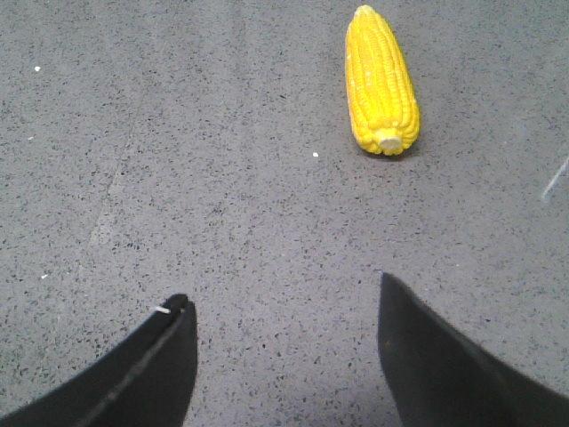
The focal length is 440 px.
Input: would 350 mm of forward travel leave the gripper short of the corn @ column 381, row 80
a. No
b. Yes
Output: a. No
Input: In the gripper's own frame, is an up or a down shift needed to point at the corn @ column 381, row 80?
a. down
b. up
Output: b. up
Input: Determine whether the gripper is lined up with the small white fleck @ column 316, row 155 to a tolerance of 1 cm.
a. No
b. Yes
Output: a. No
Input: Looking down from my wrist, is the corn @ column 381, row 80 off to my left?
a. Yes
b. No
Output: b. No
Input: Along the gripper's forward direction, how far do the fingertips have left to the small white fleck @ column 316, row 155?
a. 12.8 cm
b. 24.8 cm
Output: b. 24.8 cm
